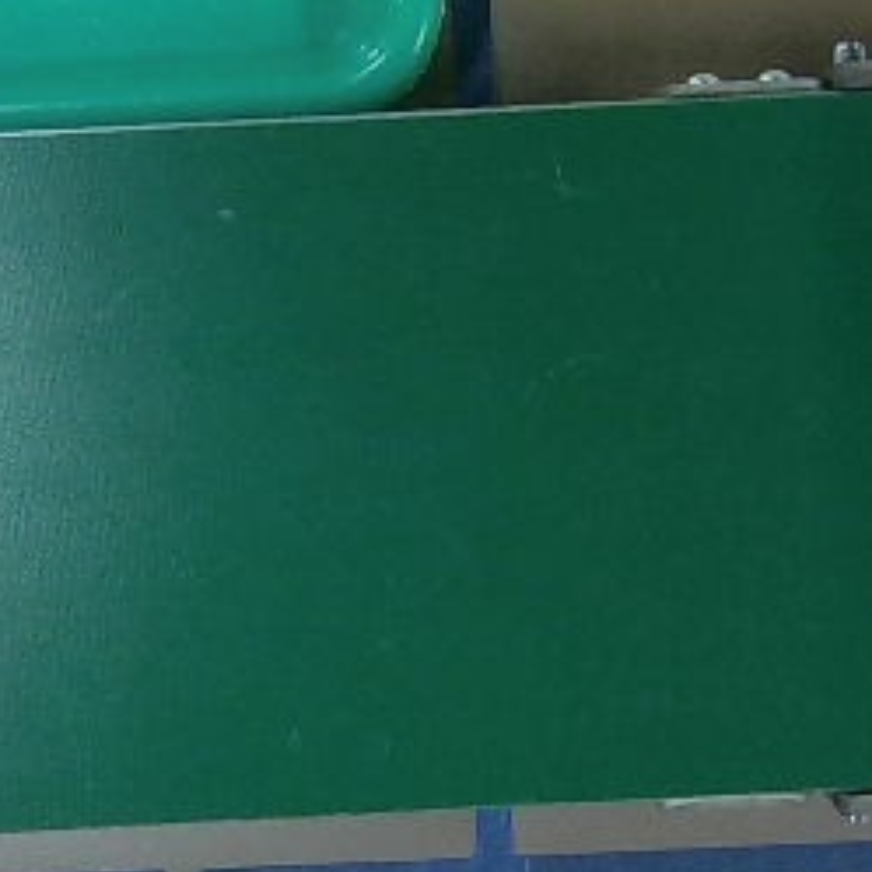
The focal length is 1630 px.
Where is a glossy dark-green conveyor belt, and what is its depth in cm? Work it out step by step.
Location: (649, 450)
Edges: (227, 127), (259, 813)
Apparent size = sqrt((259 - 227)^2 + (813 - 127)^2) = 687 px
Physical size ≈ 14.6 cm
Depth = focal length * physical size / apparent size = 1630 * 14.6 / 687 = 34.6 cm
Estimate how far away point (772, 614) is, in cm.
34.9
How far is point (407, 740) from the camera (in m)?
0.35
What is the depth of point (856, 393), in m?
0.34
